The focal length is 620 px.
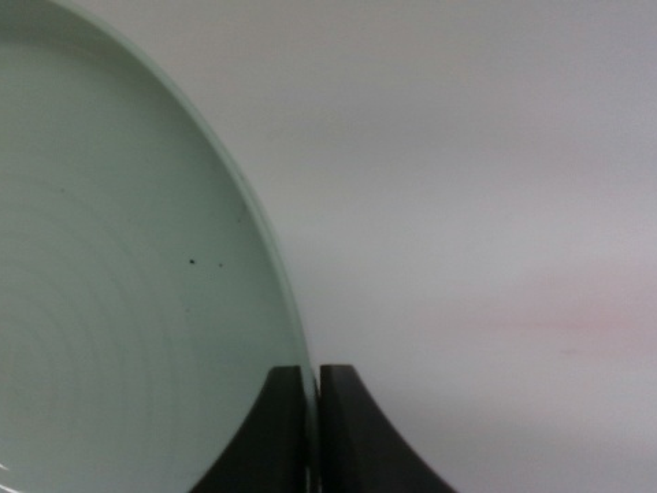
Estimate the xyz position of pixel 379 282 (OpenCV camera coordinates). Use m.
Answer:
(0.021, 0.015, 0.257)

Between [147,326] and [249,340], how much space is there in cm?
2.3

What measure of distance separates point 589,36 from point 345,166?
0.361ft

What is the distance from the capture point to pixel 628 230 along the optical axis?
0.24 m

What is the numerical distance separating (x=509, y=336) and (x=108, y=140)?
0.17m

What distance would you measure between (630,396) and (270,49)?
207 millimetres

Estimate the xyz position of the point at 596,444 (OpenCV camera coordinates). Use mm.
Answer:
(99, 74, 239)

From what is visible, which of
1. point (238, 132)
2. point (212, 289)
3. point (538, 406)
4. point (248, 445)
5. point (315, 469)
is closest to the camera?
point (248, 445)

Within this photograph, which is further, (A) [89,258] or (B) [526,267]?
(B) [526,267]

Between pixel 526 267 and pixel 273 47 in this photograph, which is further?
pixel 273 47

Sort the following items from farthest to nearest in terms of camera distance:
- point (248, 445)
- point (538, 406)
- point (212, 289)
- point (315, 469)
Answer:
point (538, 406) > point (212, 289) > point (315, 469) > point (248, 445)

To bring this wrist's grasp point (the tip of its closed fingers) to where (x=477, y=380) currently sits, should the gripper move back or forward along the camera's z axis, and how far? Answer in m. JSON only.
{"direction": "forward", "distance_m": 0.128}

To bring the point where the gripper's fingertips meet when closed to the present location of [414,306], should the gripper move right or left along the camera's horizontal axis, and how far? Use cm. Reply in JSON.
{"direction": "right", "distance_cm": 3.6}

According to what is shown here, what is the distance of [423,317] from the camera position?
0.25 m

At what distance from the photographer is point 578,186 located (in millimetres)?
250

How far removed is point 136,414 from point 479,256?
161mm

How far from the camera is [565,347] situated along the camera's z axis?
9.59 inches

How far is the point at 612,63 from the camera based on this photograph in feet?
0.84

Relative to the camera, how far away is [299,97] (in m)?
0.28

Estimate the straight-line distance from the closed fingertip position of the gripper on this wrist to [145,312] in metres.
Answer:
0.04

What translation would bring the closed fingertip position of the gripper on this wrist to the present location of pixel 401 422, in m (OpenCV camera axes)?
(0.030, 0.037, 0.130)

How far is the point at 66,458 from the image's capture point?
13.5 cm

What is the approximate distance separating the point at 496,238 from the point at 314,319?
3.16 inches

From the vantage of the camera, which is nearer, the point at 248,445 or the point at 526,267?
the point at 248,445

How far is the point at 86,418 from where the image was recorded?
13.4 cm

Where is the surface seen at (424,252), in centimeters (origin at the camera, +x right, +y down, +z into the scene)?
(3.9, 0.3, 25.7)

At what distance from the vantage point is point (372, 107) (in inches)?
10.72
